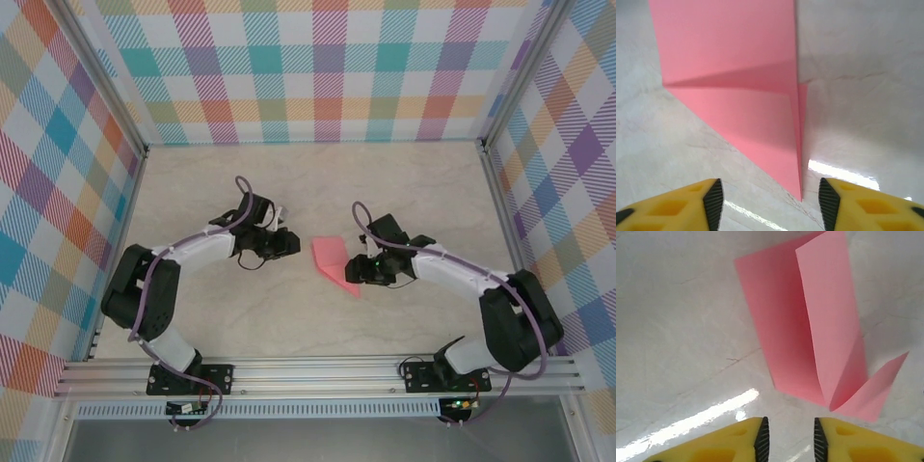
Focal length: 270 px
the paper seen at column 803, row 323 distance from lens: 8 inches.
